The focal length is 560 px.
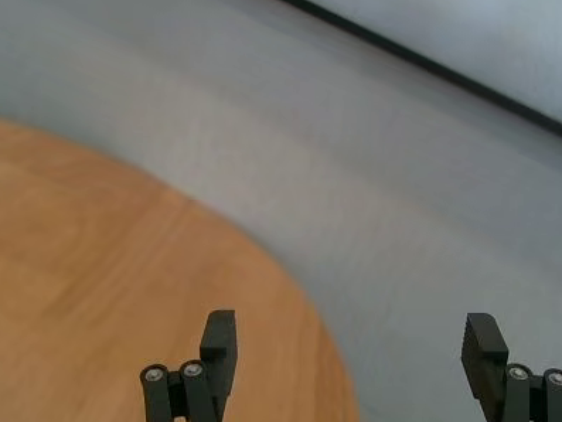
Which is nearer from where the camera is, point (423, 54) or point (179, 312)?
point (179, 312)

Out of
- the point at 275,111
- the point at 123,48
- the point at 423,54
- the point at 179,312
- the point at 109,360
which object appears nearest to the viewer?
the point at 109,360

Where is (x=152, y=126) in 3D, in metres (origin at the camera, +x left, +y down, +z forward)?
(0.145, -0.096, 0.639)

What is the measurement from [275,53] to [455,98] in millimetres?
187

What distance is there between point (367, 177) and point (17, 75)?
444mm

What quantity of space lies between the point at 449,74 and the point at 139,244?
0.318m

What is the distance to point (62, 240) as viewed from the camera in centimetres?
46.8

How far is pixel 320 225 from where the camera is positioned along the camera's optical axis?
0.596 metres

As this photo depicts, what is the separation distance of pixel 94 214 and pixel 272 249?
0.638ft

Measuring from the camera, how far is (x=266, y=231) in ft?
2.033

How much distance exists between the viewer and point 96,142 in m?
0.668

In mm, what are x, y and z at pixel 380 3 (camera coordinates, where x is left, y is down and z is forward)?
(-92, -192, 502)

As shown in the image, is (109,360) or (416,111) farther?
(416,111)

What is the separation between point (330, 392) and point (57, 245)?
243mm

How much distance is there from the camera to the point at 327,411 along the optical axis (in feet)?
1.344

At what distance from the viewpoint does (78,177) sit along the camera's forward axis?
57.4cm

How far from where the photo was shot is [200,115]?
0.614 meters

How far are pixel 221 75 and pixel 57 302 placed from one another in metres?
0.299

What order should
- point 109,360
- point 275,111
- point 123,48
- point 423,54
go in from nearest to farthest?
1. point 109,360
2. point 423,54
3. point 275,111
4. point 123,48

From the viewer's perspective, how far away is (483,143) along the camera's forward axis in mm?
516

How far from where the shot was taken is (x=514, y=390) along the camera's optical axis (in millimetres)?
131

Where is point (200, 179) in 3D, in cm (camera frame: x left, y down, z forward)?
(9.0, -3.6, 63.3)

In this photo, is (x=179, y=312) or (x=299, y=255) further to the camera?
(x=299, y=255)
